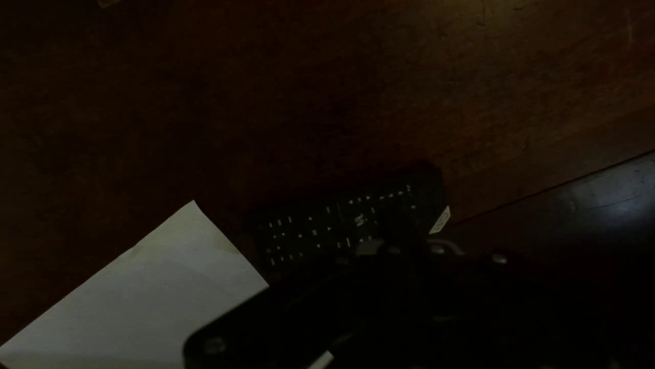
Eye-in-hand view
Query: Where along the depth axis is the remote control at [307, 230], counting from the camera?
(A) 2951 millimetres (B) 1379 millimetres (C) 644 millimetres (D) 301 millimetres
Result: D
Query: Where along the depth axis is the spot at pixel [148, 172], counting from the camera?
(A) 1795 millimetres (B) 567 millimetres (C) 1009 millimetres (D) 319 millimetres
Result: D
Query: Where along the depth axis is the spot at pixel [416, 38], counting from the camera?
(A) 2997 millimetres (B) 290 millimetres (C) 1376 millimetres (D) 632 millimetres
Result: B
Query: Where along the depth axis is the spot at pixel [337, 166], counting from the camera?
(A) 318 millimetres (B) 170 millimetres (C) 597 millimetres
Result: A
Query: Where along the depth axis is the spot at pixel [40, 310], counting from the camera?
(A) 199 millimetres (B) 356 millimetres
Result: B
